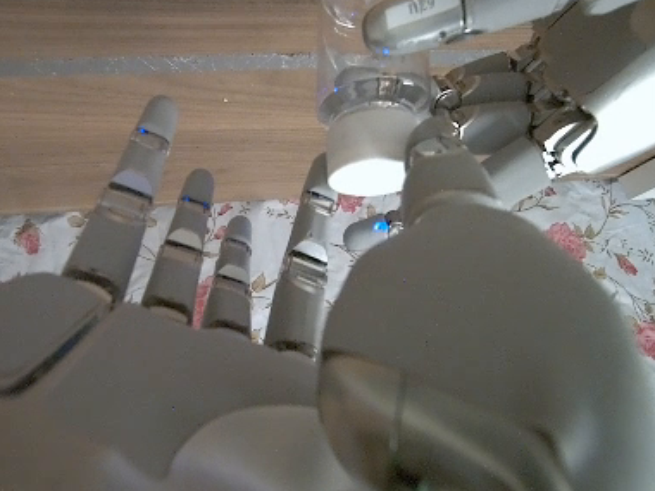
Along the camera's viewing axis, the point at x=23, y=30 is 26 centimeters out.
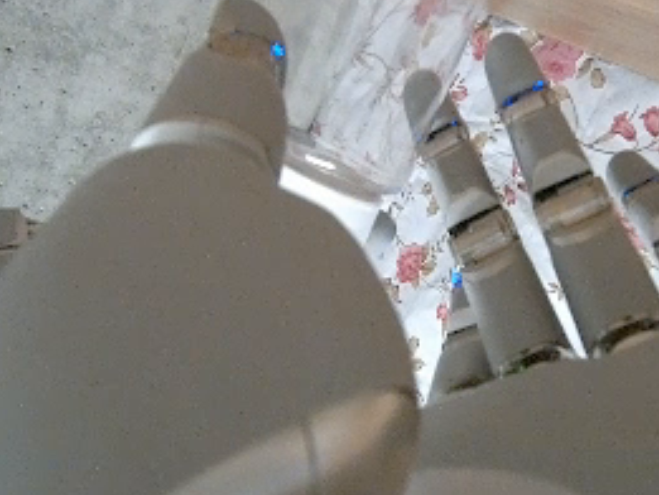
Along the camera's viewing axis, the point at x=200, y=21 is 80 centimeters out.
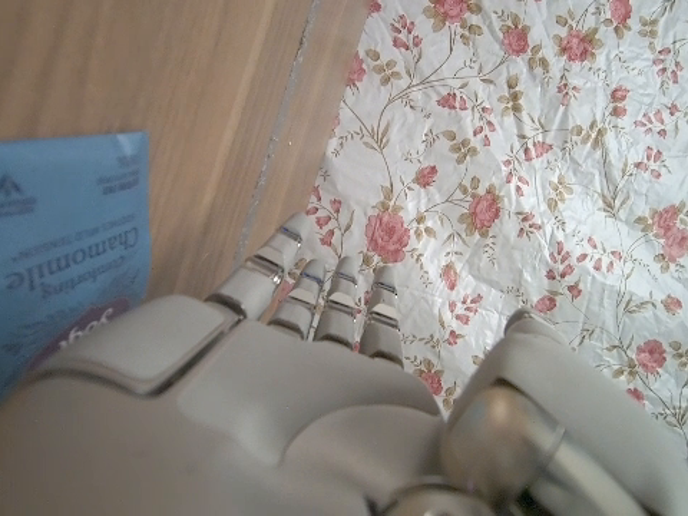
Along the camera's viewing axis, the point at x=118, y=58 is 11 centimeters out.
